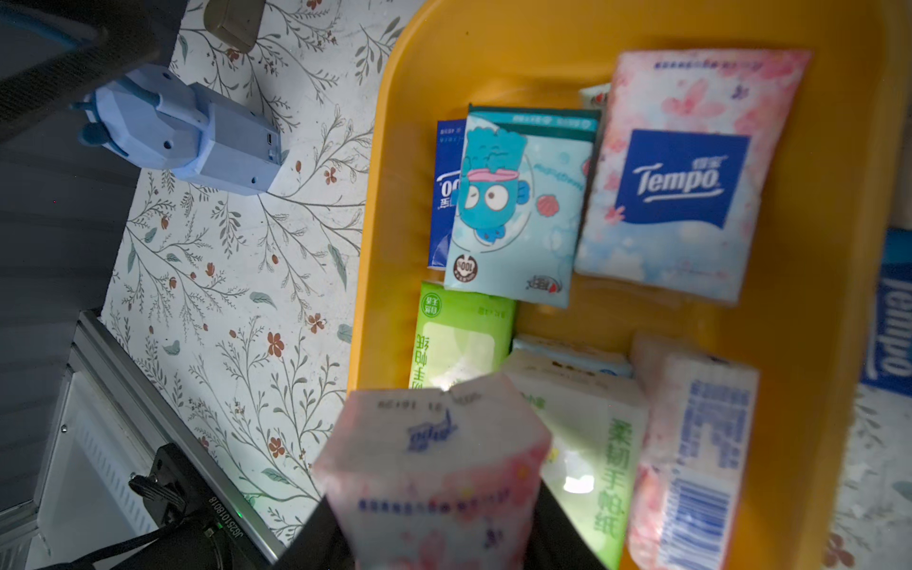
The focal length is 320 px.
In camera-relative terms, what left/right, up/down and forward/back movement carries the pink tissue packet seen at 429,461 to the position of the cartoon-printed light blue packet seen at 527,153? 3.6 centimeters to the right, then 8.1 centimeters up, then 6.1 centimeters forward
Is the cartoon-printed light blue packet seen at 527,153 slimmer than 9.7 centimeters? yes
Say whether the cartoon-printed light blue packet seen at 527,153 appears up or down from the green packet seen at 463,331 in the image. up
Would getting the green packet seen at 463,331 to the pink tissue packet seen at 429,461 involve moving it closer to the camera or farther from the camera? closer
